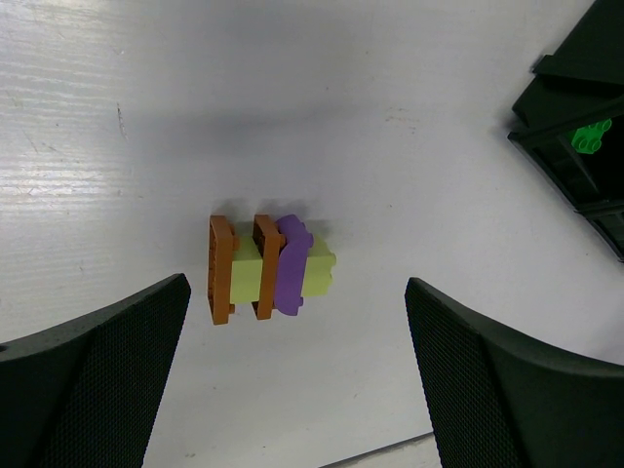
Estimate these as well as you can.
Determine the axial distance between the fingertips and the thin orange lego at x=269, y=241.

6.4cm

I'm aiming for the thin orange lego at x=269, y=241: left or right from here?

left

